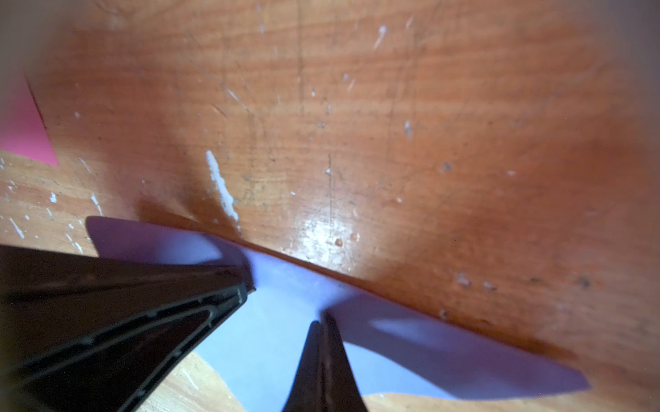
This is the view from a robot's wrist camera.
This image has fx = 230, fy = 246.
i need the depth for the paper at pixel (279, 321)
A. 18.5 cm
B. 10.8 cm
Answer: B
i need the depth for point (398, 336)
A. 13.4 cm
B. 8.3 cm
Answer: B
i need the depth for point (381, 94)
A. 9.9 cm
B. 6.3 cm
Answer: B
i need the depth for point (437, 315)
A. 2.3 cm
B. 7.8 cm
C. 1.3 cm
D. 4.2 cm
Answer: B
i need the depth for point (538, 341)
A. 6.8 cm
B. 13.8 cm
Answer: A
i need the depth for point (317, 254)
A. 8.8 cm
B. 5.2 cm
Answer: A
Guess how far point (140, 125) is from the lens.
A. 10.2 cm
B. 17.0 cm
Answer: A
I want to know how far point (216, 350) is from the camera.
A. 8.6 cm
B. 14.0 cm
Answer: B
